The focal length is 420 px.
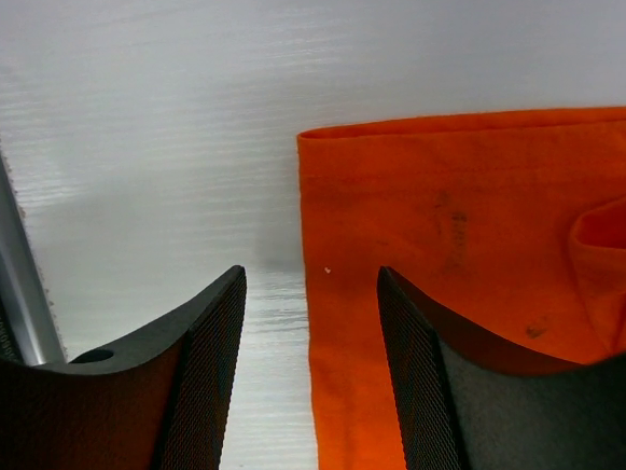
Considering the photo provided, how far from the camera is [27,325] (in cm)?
18.3

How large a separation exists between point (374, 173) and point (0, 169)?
0.14 metres

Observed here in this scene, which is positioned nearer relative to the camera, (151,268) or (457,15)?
(457,15)

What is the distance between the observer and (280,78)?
0.14m

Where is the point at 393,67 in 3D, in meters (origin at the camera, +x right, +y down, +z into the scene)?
(0.026, -0.054, 0.135)

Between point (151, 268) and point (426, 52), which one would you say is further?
point (151, 268)

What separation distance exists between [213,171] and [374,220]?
60mm

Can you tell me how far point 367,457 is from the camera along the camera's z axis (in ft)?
0.58

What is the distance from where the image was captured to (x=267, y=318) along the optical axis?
16.8 centimetres

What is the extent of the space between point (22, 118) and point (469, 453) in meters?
0.18

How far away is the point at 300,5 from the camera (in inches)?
5.25

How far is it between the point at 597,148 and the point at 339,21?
0.09 m

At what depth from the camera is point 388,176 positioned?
0.14 m

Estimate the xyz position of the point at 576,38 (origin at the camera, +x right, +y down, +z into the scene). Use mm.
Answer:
(80, -60, 126)

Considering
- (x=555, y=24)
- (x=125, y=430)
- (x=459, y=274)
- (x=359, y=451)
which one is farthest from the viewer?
(x=359, y=451)

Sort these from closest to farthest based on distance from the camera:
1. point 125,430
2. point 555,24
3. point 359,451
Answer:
point 125,430, point 555,24, point 359,451

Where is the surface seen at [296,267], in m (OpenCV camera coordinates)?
(-0.006, 0.012, 0.160)

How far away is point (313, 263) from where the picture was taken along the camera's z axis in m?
0.16

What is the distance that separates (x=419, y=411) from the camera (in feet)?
0.32

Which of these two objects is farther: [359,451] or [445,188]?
[359,451]

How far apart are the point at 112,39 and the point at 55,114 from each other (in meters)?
0.04

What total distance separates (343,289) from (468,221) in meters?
0.05

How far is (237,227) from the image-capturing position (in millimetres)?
158
